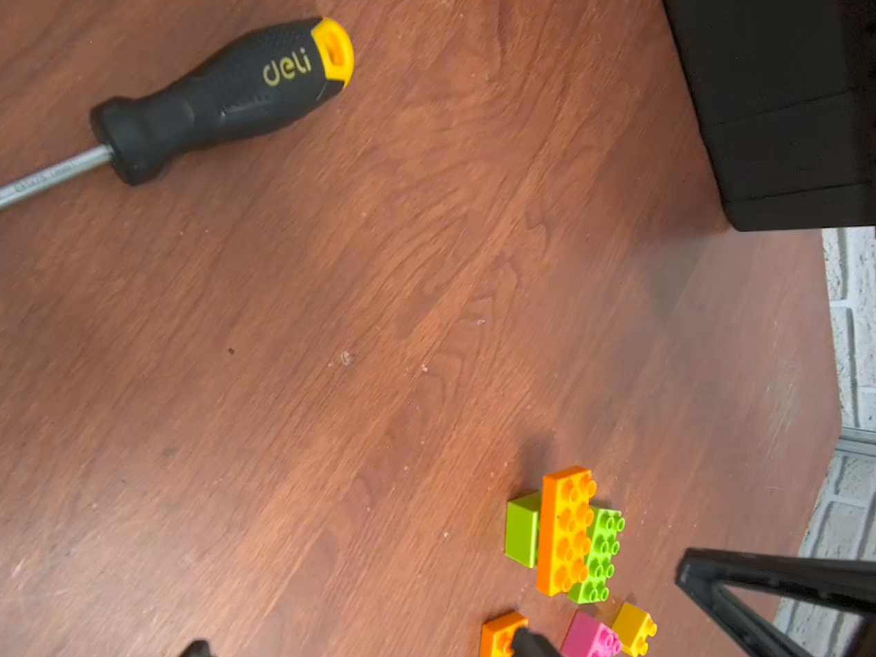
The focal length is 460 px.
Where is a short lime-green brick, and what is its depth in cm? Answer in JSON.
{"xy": [521, 530], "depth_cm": 27.1}
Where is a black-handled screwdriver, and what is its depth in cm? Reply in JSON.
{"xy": [221, 98], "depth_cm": 14.2}
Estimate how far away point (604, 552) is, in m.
0.315
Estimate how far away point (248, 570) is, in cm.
19.1
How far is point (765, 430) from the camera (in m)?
0.519
